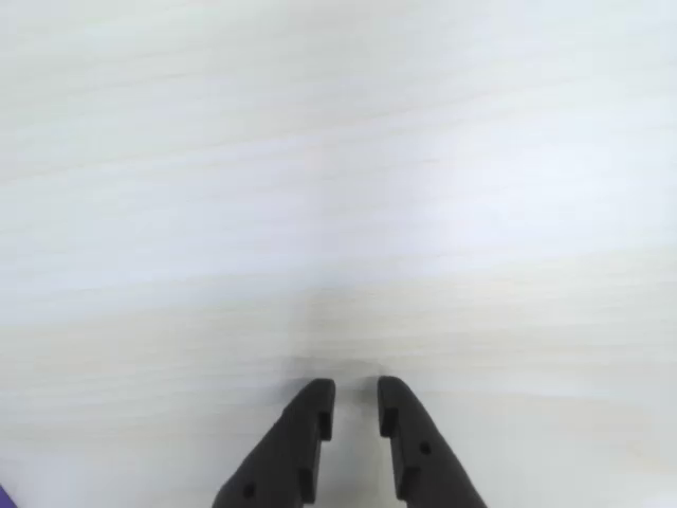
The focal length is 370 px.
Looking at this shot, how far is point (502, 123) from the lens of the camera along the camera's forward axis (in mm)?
126

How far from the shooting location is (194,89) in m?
0.139

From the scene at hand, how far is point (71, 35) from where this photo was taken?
145mm

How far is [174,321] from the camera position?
0.143 metres

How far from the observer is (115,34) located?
14.2 cm

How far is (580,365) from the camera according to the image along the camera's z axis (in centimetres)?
12.7

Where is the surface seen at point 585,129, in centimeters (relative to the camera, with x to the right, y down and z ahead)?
(9.3, -5.0, 12.3)

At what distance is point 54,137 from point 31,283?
0.059 metres

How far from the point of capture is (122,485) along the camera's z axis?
0.146m

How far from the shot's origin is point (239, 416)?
141 millimetres

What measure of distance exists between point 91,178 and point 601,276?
190 mm

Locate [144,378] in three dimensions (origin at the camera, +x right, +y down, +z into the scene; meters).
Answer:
(-0.065, 0.039, 0.144)

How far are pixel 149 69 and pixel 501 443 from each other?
191 millimetres

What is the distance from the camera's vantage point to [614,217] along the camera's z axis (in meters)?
0.123

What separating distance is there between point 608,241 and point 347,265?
0.288 feet

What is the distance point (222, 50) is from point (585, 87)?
128mm

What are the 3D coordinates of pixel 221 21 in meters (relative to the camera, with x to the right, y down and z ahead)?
(-0.032, -0.095, 0.137)

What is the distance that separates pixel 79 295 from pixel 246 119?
96 millimetres
